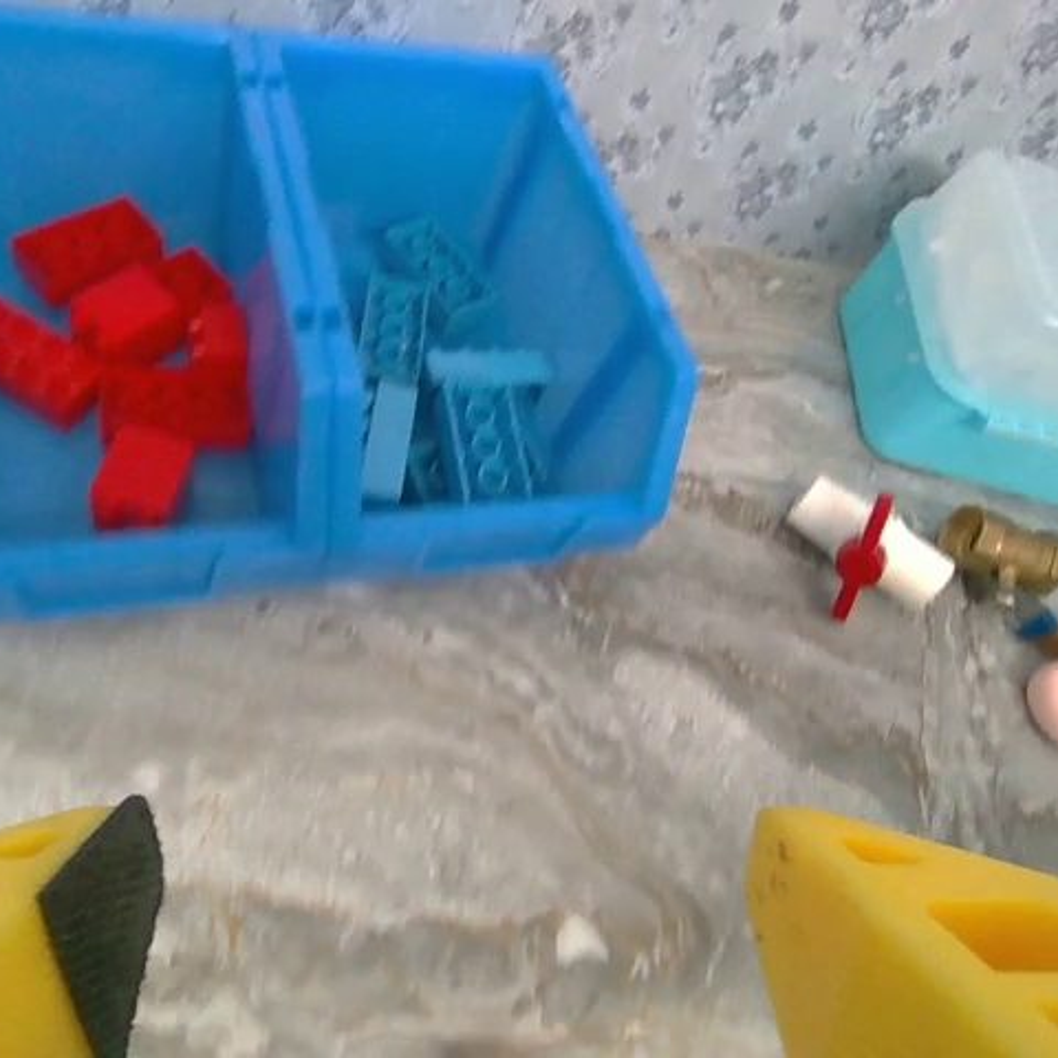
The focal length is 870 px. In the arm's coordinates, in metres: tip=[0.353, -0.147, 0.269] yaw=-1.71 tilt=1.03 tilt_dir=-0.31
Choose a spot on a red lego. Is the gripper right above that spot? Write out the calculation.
Red lego: at (5, 347)
Spot straight below the gripper: (253, 1005)
Error right in the picture ≈ -0.138 m
Error up in the picture ≈ 0.250 m
Picture right, in the arm's axes = (cos(yaw), sin(yaw)) = (cos(-1.71), sin(-1.71)) = (-0.139, -0.990)
Picture up, in the arm's axes = (-sin(yaw), cos(yaw)) = (0.990, -0.139)
Move = error right * picture right + error up * picture up = -0.138 * (-0.139, -0.990) + 0.250 * (0.990, -0.139) = (0.267, 0.102) m
New position = tip + move = (0.353, -0.147) + (0.267, 0.102) = (0.620, -0.045) m
Length of the move = sqrt(0.267^2 + 0.102^2) = 0.286 m
Lined up (within 0.02 m)? 0.286 >= 0.02, so no
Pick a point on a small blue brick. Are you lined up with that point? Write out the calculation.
Small blue brick: at (479, 424)
Spot straight below the gripper: (253, 1005)
Error right in the picture ≈ 0.071 m
Error up in the picture ≈ 0.228 m
Picture right, in the arm's axes = (cos(yaw), sin(yaw)) = (cos(-1.71), sin(-1.71)) = (-0.139, -0.990)
Picture up, in the arm's axes = (-sin(yaw), cos(yaw)) = (0.990, -0.139)
Move = error right * picture right + error up * picture up = 0.071 * (-0.139, -0.990) + 0.228 * (0.990, -0.139) = (0.216, -0.102) m
New position = tip + move = (0.353, -0.147) + (0.216, -0.102) = (0.569, -0.249) m
Length of the move = sqrt(0.216^2 + (-0.102)^2) = 0.239 m
Lined up (within 0.02 m)? 0.239 >= 0.02, so no
